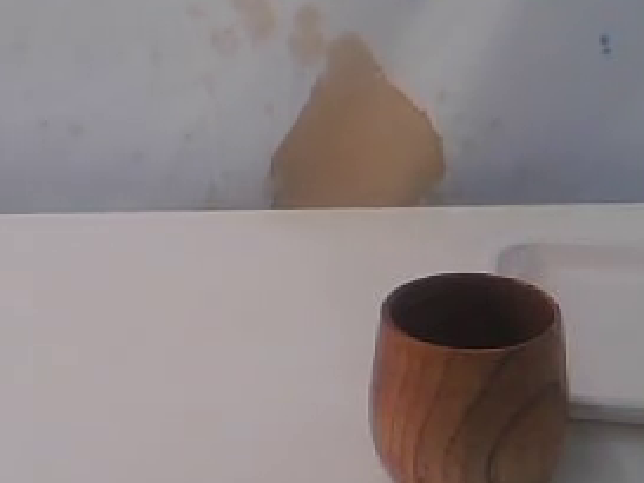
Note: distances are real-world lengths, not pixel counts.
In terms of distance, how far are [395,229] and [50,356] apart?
9.58 inches

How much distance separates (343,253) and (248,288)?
7.1 centimetres

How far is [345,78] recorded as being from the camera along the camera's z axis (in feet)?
2.44

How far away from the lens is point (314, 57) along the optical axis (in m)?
0.74

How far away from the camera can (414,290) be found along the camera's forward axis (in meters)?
0.46

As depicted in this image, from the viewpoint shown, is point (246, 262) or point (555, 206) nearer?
point (246, 262)

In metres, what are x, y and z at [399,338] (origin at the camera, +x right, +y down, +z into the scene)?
(0.028, 0.035, 0.417)

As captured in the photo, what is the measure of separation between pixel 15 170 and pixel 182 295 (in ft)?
0.66

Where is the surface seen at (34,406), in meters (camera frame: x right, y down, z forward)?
(-0.132, 0.076, 0.523)

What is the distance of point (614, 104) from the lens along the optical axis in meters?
0.75

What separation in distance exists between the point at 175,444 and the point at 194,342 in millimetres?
95

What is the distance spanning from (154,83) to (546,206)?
268mm

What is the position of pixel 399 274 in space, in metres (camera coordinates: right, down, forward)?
(0.043, 0.019, 0.655)

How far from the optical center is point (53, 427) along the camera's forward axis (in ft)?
1.66

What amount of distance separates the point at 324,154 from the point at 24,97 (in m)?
0.20

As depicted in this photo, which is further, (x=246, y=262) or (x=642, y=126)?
(x=642, y=126)

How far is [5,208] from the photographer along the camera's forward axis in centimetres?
77.5

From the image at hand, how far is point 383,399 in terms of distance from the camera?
1.421 ft

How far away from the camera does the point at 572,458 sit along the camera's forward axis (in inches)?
19.05

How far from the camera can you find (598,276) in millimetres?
641
